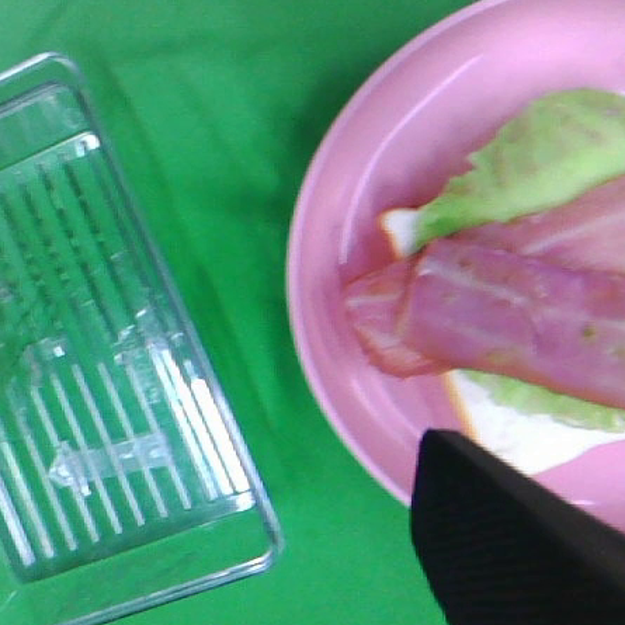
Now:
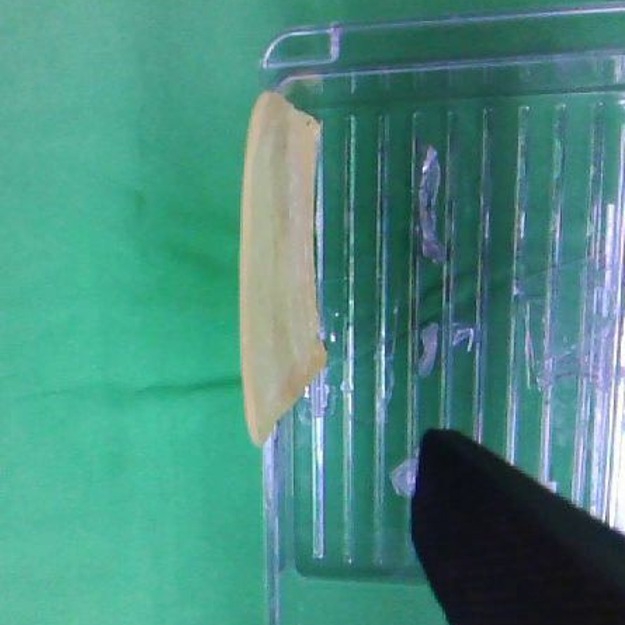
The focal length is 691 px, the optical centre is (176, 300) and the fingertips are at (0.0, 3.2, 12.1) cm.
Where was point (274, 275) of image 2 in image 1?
out of view
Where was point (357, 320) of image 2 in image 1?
out of view
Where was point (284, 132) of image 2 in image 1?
out of view
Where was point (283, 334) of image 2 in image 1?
out of view
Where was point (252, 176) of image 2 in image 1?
out of view
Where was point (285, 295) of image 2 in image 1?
out of view
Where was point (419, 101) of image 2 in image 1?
out of view
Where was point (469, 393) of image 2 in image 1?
[77, 388]
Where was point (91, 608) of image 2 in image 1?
out of view
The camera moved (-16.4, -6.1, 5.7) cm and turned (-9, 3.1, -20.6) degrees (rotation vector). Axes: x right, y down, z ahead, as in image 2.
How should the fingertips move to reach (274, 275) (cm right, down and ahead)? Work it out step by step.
In image 1: out of view, so can't triangulate
Depth ≈ 19.6 cm
Right of the camera = (x - centre x) * depth / focal length = (274 - 176) * 19.6 / 691 = 2.8 cm
Down from the camera = (y - centre y) * depth / focal length = (275 - 300) * 19.6 / 691 = -0.7 cm
Offset = (right, down, depth) - fingertips = (2.8, -0.7, 19.6) - (0.0, 3.2, 12.1) = (2.8, -3.9, 7.5) cm
Between the fingers? no
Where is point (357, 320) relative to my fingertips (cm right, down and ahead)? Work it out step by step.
In image 1: out of view, so can't triangulate
Depth ≈ 24.6 cm
Right of the camera = (x - centre x) * depth / focal length = (357 - 176) * 24.6 / 691 = 6.4 cm
Down from the camera = (y - centre y) * depth / focal length = (320 - 300) * 24.6 / 691 = 0.7 cm
Offset = (right, down, depth) - fingertips = (6.4, 0.7, 24.6) - (0.0, 3.2, 12.1) = (6.4, -2.5, 12.5) cm
Between the fingers? no
